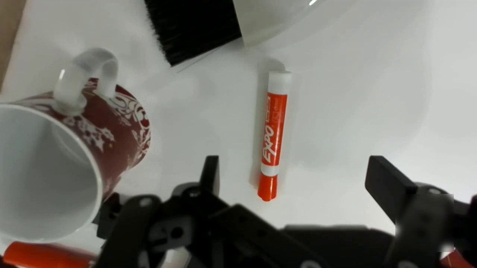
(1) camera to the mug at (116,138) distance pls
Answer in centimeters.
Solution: 18.7 cm
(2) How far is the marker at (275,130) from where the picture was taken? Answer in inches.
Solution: 9.1 in
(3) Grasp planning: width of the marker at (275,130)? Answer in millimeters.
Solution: 16 mm
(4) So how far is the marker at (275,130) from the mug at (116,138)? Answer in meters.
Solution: 0.123 m
